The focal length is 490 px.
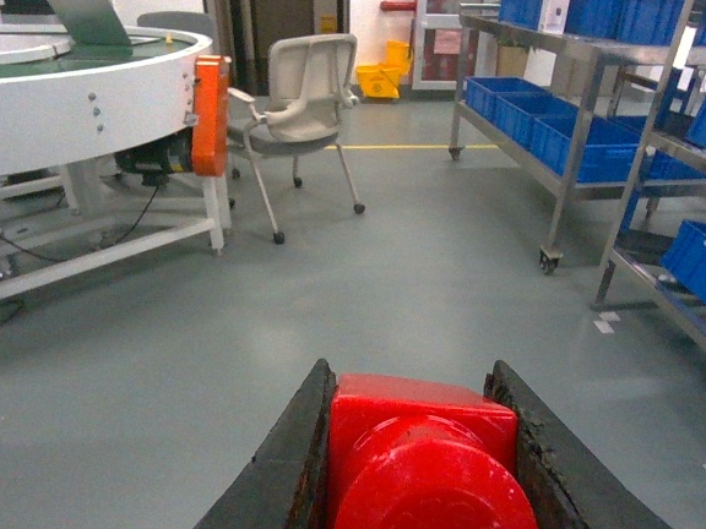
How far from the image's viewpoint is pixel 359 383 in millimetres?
89

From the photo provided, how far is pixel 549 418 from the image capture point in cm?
7.9

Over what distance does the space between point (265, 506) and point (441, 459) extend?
0.91 inches

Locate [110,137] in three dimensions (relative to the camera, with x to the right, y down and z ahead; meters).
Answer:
(-0.731, -0.383, 1.500)

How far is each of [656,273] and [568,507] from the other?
202.2 centimetres

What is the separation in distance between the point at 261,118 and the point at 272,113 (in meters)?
0.050

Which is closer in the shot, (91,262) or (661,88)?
(661,88)

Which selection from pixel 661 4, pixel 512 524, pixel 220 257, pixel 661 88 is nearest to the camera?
pixel 512 524

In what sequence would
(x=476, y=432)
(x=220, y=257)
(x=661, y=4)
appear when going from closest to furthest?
(x=476, y=432)
(x=661, y=4)
(x=220, y=257)

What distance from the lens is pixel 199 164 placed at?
180.7 centimetres

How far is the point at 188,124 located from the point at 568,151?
57.08 inches

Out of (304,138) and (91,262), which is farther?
(304,138)

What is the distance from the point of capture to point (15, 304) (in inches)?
73.52

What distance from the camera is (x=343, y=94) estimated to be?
2.194 metres

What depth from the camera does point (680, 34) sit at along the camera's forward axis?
137.4cm

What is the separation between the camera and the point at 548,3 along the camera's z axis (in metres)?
2.109

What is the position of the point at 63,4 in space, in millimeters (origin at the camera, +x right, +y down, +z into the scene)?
(-1228, -1106, 2113)

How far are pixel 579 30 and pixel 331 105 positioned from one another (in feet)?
3.773

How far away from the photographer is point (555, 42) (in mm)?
1930

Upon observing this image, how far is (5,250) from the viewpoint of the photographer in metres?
1.903

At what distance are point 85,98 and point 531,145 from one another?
5.841 ft

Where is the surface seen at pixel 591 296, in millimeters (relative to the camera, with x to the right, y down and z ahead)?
(947, 131, 1942)

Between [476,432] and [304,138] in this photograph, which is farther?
[304,138]
